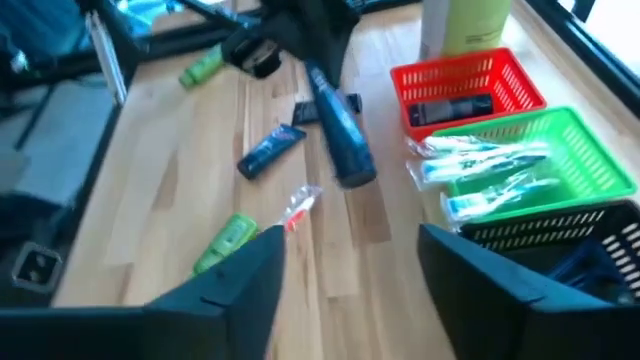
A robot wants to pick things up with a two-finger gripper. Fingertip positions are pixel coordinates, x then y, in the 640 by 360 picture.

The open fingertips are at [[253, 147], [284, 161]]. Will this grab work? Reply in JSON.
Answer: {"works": true}

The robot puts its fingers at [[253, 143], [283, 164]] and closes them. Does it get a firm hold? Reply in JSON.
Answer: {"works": true}

